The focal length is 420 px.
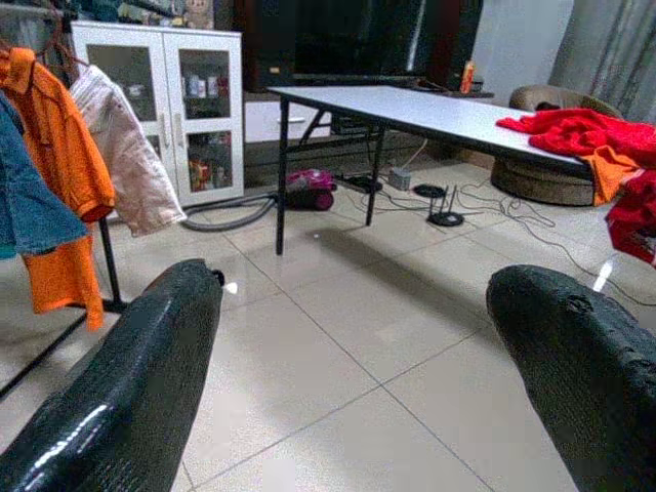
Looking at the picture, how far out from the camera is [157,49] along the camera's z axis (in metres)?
1.675

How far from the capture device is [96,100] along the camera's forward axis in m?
1.031

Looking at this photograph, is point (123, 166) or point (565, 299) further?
point (123, 166)

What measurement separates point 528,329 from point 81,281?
3.678 feet

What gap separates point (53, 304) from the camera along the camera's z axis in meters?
1.098

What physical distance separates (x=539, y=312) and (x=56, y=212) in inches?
35.52

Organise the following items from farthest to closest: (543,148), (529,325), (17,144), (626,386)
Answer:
1. (543,148)
2. (17,144)
3. (529,325)
4. (626,386)

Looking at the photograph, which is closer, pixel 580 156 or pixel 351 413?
pixel 580 156

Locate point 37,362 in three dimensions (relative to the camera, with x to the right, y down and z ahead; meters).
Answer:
(-0.803, 0.334, 1.154)

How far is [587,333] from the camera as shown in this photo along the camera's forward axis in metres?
0.069

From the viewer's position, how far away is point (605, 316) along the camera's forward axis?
7.0 centimetres

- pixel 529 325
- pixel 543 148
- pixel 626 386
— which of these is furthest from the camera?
pixel 543 148

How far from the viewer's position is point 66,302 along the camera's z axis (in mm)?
1114

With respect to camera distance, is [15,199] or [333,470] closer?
[15,199]

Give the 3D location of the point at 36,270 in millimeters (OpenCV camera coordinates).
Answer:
(-732, 72, 1048)

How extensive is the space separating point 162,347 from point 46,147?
3.394 ft

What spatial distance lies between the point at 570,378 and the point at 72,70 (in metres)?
1.338

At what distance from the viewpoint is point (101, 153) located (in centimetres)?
109.4

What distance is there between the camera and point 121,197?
1.137 metres

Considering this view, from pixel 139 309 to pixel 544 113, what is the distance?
1.221 m

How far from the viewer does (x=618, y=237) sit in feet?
2.635

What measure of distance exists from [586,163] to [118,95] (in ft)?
3.525

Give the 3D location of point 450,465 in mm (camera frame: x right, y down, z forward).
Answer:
(285, 520, 965)
